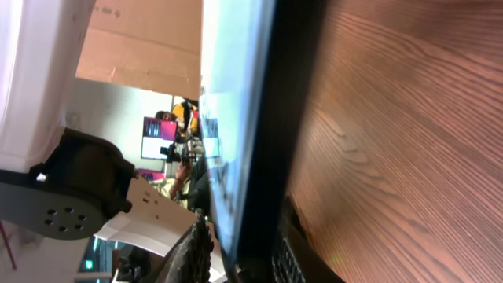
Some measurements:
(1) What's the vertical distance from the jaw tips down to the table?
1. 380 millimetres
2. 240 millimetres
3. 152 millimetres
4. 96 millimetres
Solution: 2
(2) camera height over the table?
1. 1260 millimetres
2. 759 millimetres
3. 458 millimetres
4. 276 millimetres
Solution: 4
